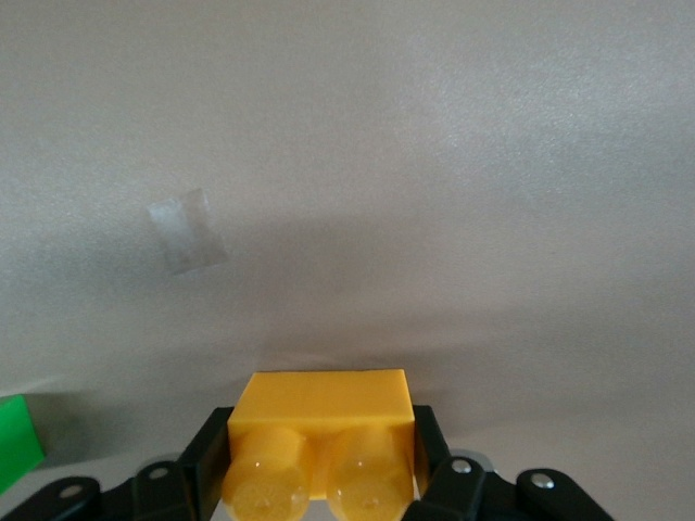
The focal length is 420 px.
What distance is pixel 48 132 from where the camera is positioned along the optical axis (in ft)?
0.515

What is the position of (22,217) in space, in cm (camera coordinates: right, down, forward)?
(-12.8, -1.9, 16.3)

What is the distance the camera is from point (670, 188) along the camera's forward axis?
16.2 cm

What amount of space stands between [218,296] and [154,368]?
4.2 centimetres

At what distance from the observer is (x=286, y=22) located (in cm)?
15.1

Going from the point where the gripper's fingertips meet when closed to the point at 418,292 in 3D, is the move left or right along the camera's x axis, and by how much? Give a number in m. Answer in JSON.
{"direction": "right", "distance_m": 0.037}

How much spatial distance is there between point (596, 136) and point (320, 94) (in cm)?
10.5

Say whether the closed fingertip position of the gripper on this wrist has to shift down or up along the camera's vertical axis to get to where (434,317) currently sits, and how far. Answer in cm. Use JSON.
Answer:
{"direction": "up", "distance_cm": 4.1}

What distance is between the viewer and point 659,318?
17.1 cm

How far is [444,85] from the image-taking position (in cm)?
15.5

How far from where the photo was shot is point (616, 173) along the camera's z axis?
0.161 m

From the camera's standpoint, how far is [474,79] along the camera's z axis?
0.507 feet

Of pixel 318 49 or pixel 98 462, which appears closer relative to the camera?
pixel 318 49

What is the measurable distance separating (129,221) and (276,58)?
0.084 metres

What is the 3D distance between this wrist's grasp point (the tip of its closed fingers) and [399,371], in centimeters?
3.6

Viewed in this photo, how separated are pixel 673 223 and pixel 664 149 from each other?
0.029m

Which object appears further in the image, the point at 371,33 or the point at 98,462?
the point at 98,462

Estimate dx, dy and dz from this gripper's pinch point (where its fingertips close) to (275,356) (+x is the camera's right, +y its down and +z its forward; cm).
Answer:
(-2.1, -2.5, 0.9)

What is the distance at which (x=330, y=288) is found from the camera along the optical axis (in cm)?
16.8

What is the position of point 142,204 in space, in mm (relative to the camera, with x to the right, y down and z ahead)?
(-80, -23, 162)

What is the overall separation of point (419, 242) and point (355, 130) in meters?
0.049

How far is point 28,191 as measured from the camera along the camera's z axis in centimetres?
16.1

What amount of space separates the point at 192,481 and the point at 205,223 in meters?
0.090

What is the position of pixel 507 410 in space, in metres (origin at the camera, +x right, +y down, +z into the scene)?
(0.067, 0.062, 0.178)
